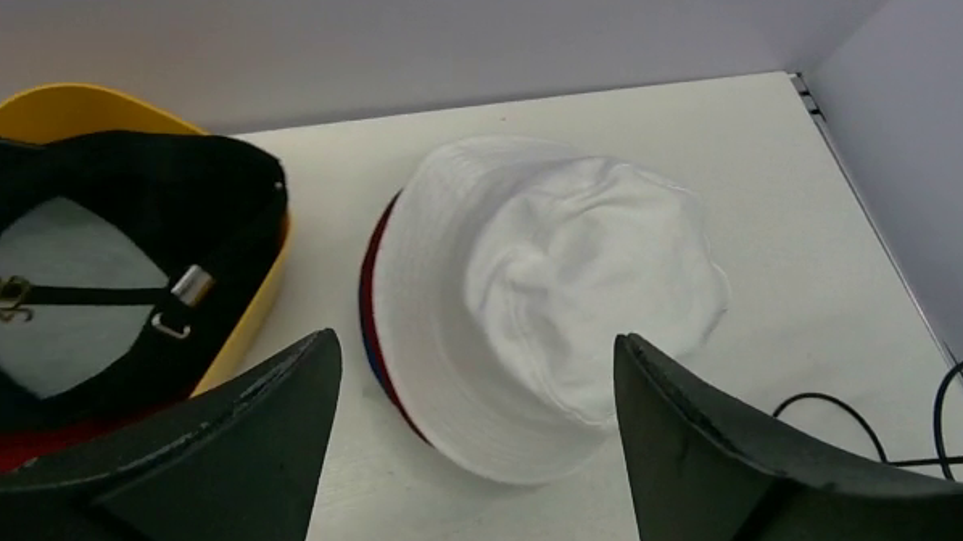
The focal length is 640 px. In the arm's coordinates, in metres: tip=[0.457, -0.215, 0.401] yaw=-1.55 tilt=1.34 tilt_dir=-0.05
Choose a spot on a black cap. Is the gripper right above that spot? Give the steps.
Black cap: at (198, 182)
Where the gripper would land: (355, 497)
Gap right in the picture ≈ -0.127 m
Gap up in the picture ≈ 0.171 m
Picture right, in the arm's axes = (cos(yaw), sin(yaw)) = (cos(-1.55), sin(-1.55)) = (0.021, -1.000)
Picture up, in the arm's axes = (-sin(yaw), cos(yaw)) = (1.000, 0.021)
Move = gap right * picture right + gap up * picture up = -0.127 * (0.021, -1.000) + 0.171 * (1.000, 0.021) = (0.168, 0.131) m
Target = tip + move = (0.457, -0.215) + (0.168, 0.131) = (0.625, -0.084) m
Distance to move = sqrt(0.168^2 + 0.131^2) = 0.213 m
Lined up (within 0.02 m)? 0.213 >= 0.02, so no
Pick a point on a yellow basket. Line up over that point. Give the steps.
Yellow basket: at (70, 115)
Where the gripper would land: (355, 497)
Gap right in the picture ≈ -0.228 m
Gap up in the picture ≈ 0.232 m
Picture right, in the arm's axes = (cos(yaw), sin(yaw)) = (cos(-1.55), sin(-1.55)) = (0.021, -1.000)
Picture up, in the arm's axes = (-sin(yaw), cos(yaw)) = (1.000, 0.021)
Move = gap right * picture right + gap up * picture up = -0.228 * (0.021, -1.000) + 0.232 * (1.000, 0.021) = (0.227, 0.233) m
Target = tip + move = (0.457, -0.215) + (0.227, 0.233) = (0.684, 0.018) m
Distance to move = sqrt(0.227^2 + 0.233^2) = 0.325 m
Lined up before moving (within 0.02 m)? 0.325 >= 0.02, so no
